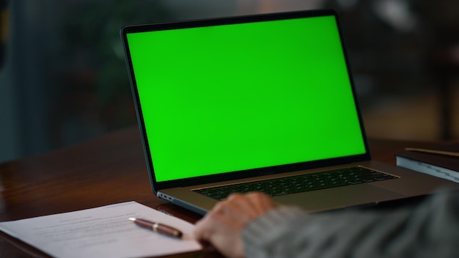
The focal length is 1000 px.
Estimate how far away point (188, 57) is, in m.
1.569
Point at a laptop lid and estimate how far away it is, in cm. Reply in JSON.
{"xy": [242, 96], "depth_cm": 159.0}
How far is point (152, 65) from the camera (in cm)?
154.1
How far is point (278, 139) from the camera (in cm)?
159.5
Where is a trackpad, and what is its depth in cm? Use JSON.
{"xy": [338, 197], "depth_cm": 138.7}
